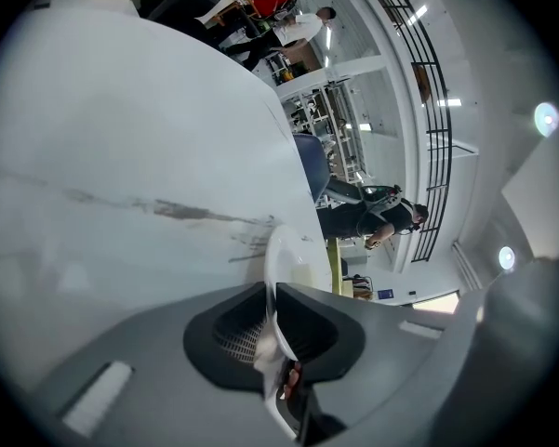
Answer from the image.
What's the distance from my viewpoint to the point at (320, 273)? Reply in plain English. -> The point at (320, 273) is at a depth of 13.7 in.
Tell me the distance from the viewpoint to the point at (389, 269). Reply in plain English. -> The range from the camera to the point at (389, 269) is 147.9 in.
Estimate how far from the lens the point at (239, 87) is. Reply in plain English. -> The point at (239, 87) is at a depth of 4.9 in.
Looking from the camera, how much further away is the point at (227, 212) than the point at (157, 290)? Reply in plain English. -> Depth-wise, the point at (227, 212) exceeds the point at (157, 290) by 1.9 in.
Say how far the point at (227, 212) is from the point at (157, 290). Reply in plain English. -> The point at (227, 212) and the point at (157, 290) sit about 2.4 in from each other.
